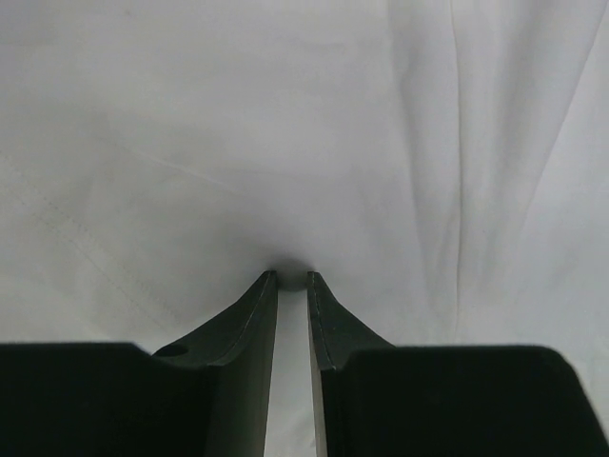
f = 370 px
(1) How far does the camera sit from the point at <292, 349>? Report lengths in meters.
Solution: 0.166 meters
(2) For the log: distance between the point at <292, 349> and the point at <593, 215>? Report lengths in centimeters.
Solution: 14.9 centimeters
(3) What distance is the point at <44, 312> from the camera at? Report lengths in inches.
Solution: 5.6 inches
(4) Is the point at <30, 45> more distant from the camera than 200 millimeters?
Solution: no
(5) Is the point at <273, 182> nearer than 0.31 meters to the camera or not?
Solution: yes
